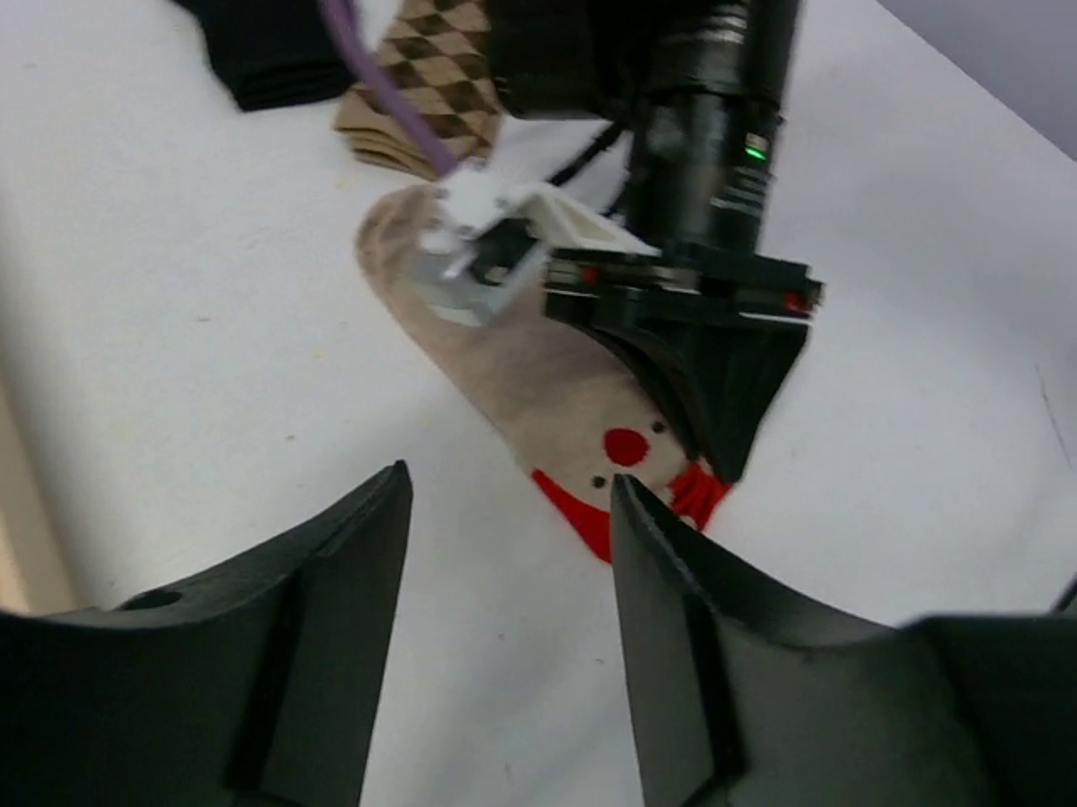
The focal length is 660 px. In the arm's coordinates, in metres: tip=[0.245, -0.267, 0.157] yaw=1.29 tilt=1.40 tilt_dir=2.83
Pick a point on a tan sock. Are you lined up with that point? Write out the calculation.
Tan sock: at (574, 416)
Where the gripper would land if it went straight down: (451, 617)
Offset right in the image ≈ 0.049 m
Offset up in the image ≈ 0.092 m
Image right, in the arm's axes = (cos(yaw), sin(yaw)) = (cos(1.29), sin(1.29)) = (0.277, 0.961)
Image up, in the arm's axes = (-sin(yaw), cos(yaw)) = (-0.961, 0.277)
Move = offset right × image right + offset up × image up = 0.049 × (0.277, 0.961) + 0.092 × (-0.961, 0.277) = (-0.075, 0.073) m
New position = tip + move = (0.245, -0.267) + (-0.075, 0.073) = (0.170, -0.194) m
Distance to move = √((-0.075)² + 0.073²) = 0.105 m
Lined up (within 0.02 m)? 0.105 ≥ 0.02, so no
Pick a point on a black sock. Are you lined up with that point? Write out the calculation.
Black sock: at (271, 51)
Where the gripper would land if it went straight down: (451, 617)
Offset right in the image ≈ -0.130 m
Offset up in the image ≈ 0.300 m
Image right, in the arm's axes = (cos(yaw), sin(yaw)) = (cos(1.29), sin(1.29)) = (0.277, 0.961)
Image up, in the arm's axes = (-sin(yaw), cos(yaw)) = (-0.961, 0.277)
Move = offset right × image right + offset up × image up = -0.130 × (0.277, 0.961) + 0.300 × (-0.961, 0.277) = (-0.324, -0.042) m
New position = tip + move = (0.245, -0.267) + (-0.324, -0.042) = (-0.079, -0.309) m
Distance to move = √((-0.324)² + (-0.042)²) = 0.327 m
Lined up (within 0.02 m)? 0.327 ≥ 0.02, so no
